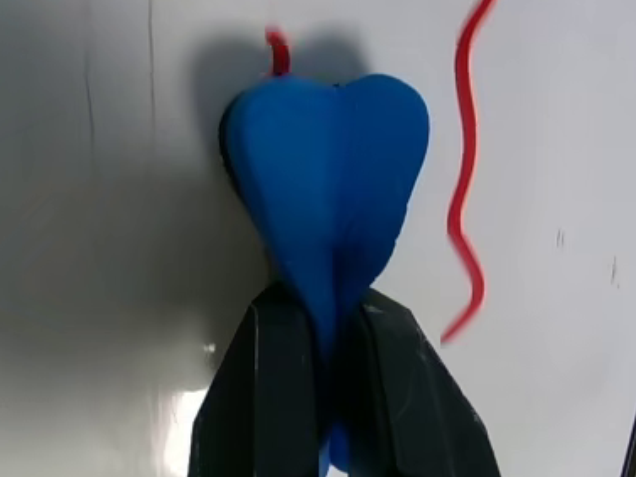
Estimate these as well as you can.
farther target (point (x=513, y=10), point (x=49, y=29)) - point (x=513, y=10)
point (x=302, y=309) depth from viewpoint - 4 inches
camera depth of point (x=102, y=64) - 4 inches
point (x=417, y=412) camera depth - 3 inches
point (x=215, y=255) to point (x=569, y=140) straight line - 3 inches
